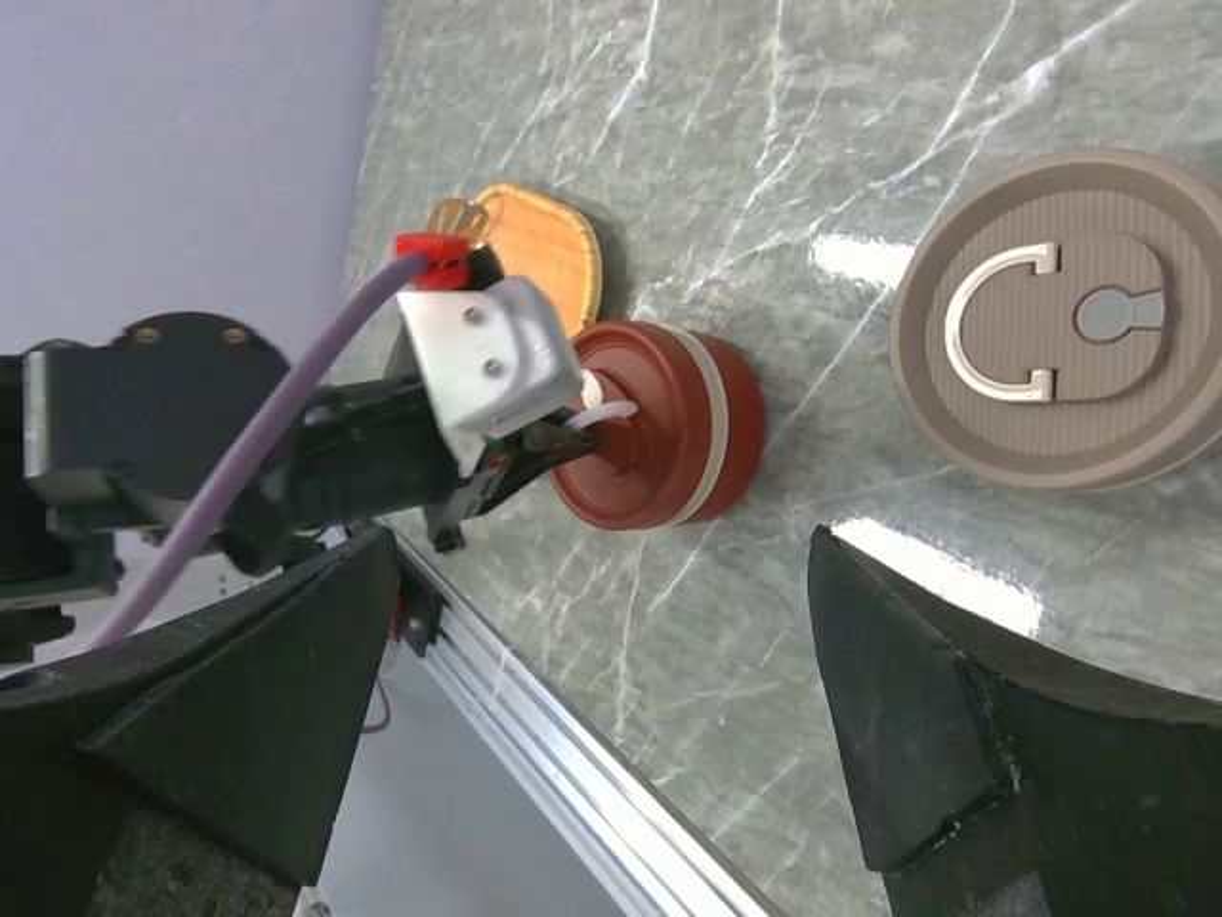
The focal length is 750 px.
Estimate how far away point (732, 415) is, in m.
0.40
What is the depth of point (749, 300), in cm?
43.2
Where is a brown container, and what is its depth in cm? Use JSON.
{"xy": [676, 463], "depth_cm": 38.0}
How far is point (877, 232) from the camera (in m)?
0.37
